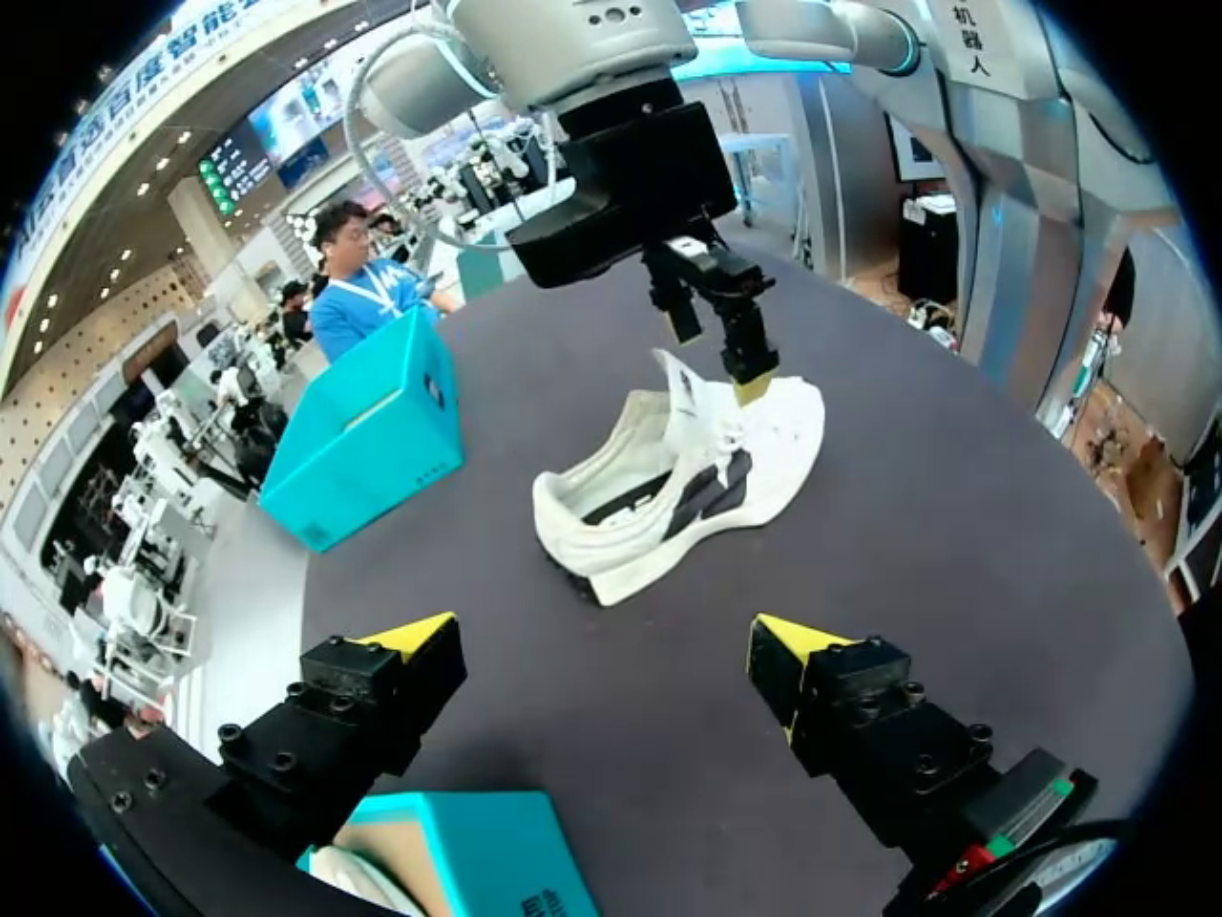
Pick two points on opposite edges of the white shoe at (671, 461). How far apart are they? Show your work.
Physical span ≈ 13.8 cm
Edges: (621, 415), (742, 527)
Span in the image = √((742 − 621)² + (527 − 415)²) = 165 px
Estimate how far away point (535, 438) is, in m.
0.512
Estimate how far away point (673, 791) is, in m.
0.218
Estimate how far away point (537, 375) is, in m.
0.609
